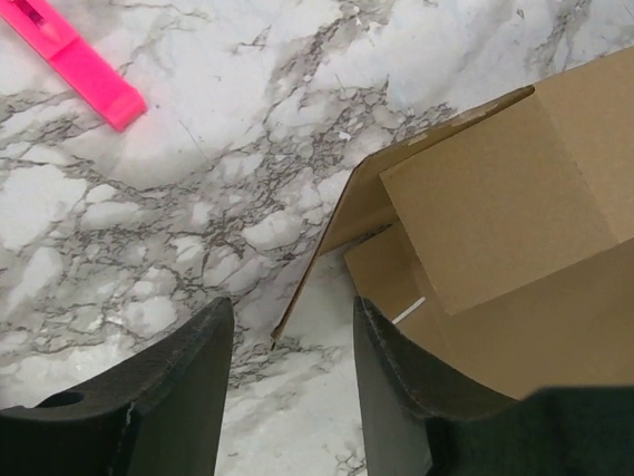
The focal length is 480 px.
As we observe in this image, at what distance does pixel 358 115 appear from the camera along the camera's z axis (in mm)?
343

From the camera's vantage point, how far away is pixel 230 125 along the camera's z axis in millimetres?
319

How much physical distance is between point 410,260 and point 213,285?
135mm

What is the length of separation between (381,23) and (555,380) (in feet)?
0.966

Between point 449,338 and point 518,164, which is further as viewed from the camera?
point 449,338

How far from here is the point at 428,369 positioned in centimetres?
9.0

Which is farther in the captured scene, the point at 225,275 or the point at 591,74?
the point at 225,275

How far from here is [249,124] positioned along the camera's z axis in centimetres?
32.3

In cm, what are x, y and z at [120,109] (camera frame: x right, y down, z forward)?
(-11.8, -7.7, 28.9)

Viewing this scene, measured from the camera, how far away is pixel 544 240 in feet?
0.520

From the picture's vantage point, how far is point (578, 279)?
371mm

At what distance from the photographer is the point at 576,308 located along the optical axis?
0.368m

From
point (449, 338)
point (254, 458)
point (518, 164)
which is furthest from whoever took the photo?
point (449, 338)

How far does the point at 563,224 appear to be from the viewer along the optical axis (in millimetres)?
157

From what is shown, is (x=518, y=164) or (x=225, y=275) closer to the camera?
(x=518, y=164)

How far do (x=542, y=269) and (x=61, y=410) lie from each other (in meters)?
0.144

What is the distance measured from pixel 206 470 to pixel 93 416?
0.190ft

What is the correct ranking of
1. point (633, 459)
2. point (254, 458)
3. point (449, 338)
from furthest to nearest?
1. point (449, 338)
2. point (254, 458)
3. point (633, 459)

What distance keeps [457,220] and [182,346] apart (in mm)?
105

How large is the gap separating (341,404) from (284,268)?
0.322 feet

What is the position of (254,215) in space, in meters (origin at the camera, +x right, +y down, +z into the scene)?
(-0.041, -0.014, 0.317)

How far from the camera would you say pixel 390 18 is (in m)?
0.357

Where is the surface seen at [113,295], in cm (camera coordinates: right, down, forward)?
(-12.4, 3.5, 29.1)
